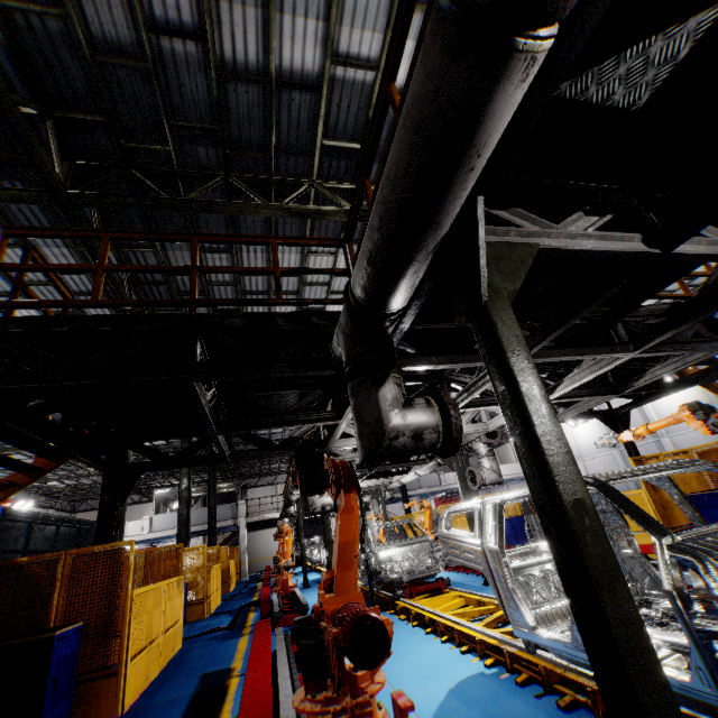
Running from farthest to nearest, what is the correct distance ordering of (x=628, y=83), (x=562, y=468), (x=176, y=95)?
1. (x=176, y=95)
2. (x=628, y=83)
3. (x=562, y=468)

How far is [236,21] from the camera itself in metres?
5.64

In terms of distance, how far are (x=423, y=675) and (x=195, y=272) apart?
18.9 feet

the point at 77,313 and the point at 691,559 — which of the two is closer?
the point at 691,559

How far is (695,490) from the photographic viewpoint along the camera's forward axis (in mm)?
9023

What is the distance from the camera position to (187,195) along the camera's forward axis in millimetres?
7211

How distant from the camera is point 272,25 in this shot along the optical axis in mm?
5695

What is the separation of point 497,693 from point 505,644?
722mm

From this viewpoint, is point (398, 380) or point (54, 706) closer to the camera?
point (398, 380)

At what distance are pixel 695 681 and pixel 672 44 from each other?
3965 mm

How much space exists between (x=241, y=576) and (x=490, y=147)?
30.8m

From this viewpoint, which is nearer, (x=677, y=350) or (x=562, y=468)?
(x=562, y=468)

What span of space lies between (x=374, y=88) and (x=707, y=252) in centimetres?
617

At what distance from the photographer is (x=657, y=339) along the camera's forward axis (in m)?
4.93

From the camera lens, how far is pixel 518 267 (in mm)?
2449

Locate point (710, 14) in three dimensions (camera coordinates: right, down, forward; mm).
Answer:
(2156, -2115, 2201)

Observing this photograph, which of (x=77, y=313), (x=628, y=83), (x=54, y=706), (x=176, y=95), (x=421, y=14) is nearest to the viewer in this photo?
(x=628, y=83)

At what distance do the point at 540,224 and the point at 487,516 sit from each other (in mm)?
3265

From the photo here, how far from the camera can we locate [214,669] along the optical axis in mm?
6352

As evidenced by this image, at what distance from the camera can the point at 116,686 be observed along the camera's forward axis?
523 cm

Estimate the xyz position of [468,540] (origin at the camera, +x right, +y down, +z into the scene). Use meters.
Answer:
(1.38, 2.29, 4.53)

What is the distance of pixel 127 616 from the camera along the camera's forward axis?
5590mm

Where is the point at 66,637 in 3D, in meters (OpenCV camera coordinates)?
(-4.05, 3.87, 4.98)
